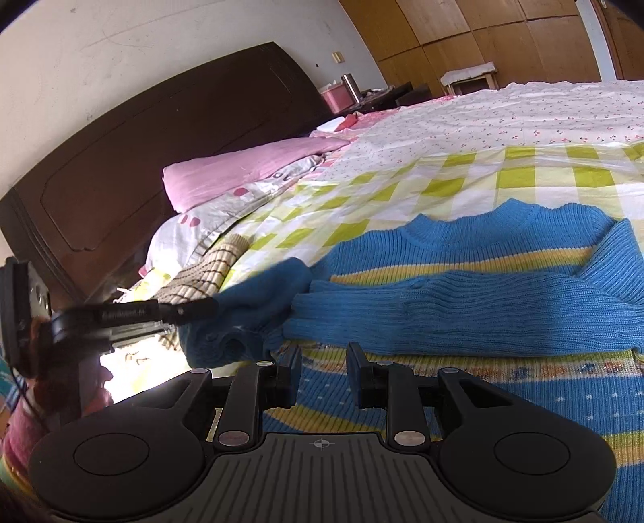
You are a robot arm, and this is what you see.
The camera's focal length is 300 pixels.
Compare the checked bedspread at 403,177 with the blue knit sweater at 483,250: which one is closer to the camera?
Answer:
the blue knit sweater
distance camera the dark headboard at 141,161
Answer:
approximately 89.5 cm
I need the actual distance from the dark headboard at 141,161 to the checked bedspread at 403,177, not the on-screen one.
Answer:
approximately 94.0 cm
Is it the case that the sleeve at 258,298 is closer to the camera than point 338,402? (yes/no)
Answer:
no
